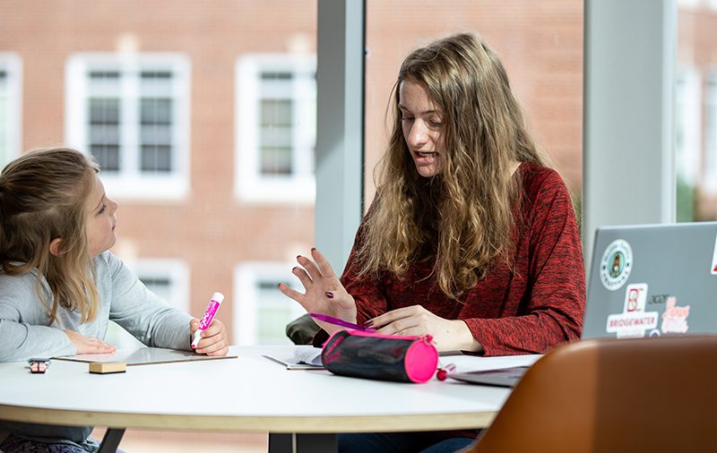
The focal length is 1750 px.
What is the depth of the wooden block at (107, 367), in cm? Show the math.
Endpoints: (88, 368), (126, 367)
True size ≈ 6.7 cm
Size in pixels = sqrt((126 - 88)^2 + (368 - 367)^2) = 38 px
Distance = focal length * true size / size in pixels = 1750 * 6.7 / 38 = 308.6 cm
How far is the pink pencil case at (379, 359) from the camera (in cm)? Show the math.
Endpoints: (321, 351), (438, 363)
True size ≈ 19.7 cm
Size in pixels = sqrt((438 - 321)^2 + (363 - 351)^2) = 118 px
Distance = focal length * true size / size in pixels = 1750 * 19.7 / 118 = 292.2 cm
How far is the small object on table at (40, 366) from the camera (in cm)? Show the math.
Endpoints: (28, 363), (50, 363)
True size ≈ 3.8 cm
Size in pixels = 50 - 28 = 22 px
Distance = focal length * true size / size in pixels = 1750 * 3.8 / 22 = 302.3 cm
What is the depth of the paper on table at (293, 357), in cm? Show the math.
Endpoints: (262, 356), (321, 356)
True size ≈ 10.8 cm
Size in pixels = 321 - 262 = 59 px
Distance = focal length * true size / size in pixels = 1750 * 10.8 / 59 = 320.3 cm
